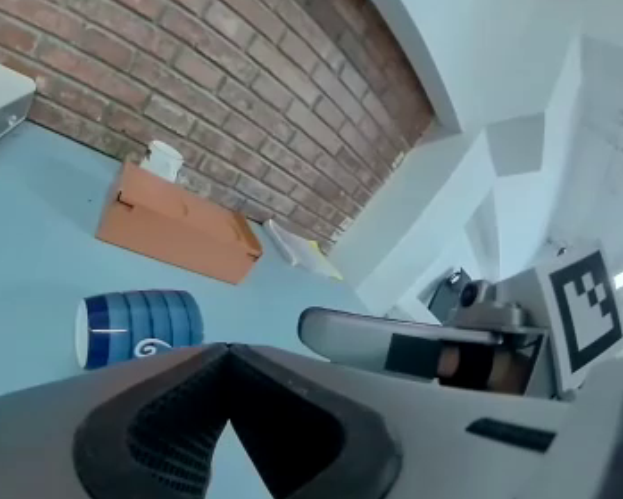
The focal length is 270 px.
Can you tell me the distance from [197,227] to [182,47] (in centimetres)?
39.1

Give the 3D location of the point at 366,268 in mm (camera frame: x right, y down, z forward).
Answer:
(198, 67, 1010)

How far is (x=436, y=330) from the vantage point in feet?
0.457

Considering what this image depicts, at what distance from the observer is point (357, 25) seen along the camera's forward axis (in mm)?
591

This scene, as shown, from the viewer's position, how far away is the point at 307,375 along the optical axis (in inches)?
3.46

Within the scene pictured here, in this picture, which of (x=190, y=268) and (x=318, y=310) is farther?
(x=190, y=268)

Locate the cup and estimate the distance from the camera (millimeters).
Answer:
(141, 330), 166 millimeters

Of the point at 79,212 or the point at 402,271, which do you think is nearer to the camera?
the point at 79,212

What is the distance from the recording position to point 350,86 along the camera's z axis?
0.697 meters

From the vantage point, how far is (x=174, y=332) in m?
0.187

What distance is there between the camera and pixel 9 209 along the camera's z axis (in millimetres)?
178

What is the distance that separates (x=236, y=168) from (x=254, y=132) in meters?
0.103

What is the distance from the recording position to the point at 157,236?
1.029ft

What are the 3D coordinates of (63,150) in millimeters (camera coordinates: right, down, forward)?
(-439, -177, 329)

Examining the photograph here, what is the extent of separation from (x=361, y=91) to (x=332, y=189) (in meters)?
0.320

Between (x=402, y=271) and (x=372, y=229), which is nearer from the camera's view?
(x=372, y=229)

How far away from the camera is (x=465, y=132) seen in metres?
0.906

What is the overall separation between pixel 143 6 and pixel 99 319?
0.552 metres
